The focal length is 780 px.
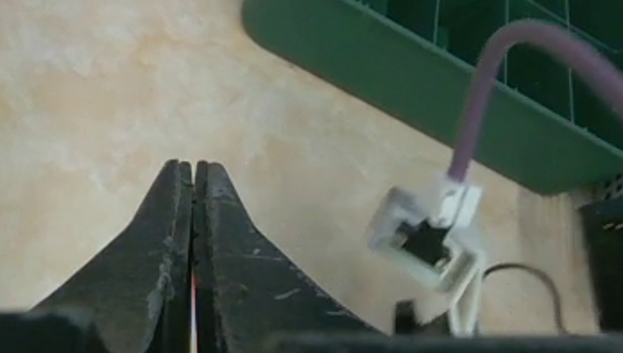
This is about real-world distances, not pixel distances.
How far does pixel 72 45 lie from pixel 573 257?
1.296 ft

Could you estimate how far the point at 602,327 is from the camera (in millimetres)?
346

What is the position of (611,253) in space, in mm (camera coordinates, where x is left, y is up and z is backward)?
(-118, -29, -336)

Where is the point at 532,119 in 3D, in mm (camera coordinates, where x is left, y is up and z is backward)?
(-142, 39, -531)

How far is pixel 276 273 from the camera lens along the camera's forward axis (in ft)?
0.325

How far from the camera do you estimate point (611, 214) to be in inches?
13.11

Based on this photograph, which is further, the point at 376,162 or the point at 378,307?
the point at 376,162

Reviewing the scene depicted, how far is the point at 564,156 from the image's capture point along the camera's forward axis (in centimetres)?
56.3

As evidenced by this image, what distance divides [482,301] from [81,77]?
300 mm

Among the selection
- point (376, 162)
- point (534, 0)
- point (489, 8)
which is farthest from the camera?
point (534, 0)

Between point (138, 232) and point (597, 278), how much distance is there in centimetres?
27.3

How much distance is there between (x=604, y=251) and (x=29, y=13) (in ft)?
1.065

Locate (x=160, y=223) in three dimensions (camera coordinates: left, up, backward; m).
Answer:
(0.023, -0.007, -0.114)

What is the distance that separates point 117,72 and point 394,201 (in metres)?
0.201

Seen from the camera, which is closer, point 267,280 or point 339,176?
point 267,280

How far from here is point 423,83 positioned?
522 millimetres

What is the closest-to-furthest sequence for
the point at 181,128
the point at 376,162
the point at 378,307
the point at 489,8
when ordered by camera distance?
the point at 181,128
the point at 378,307
the point at 376,162
the point at 489,8

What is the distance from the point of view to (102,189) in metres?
0.421

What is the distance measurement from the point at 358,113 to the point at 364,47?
63mm

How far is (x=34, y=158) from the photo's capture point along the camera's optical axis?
405 mm

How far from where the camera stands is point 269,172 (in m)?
0.489

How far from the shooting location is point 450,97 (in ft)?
1.736
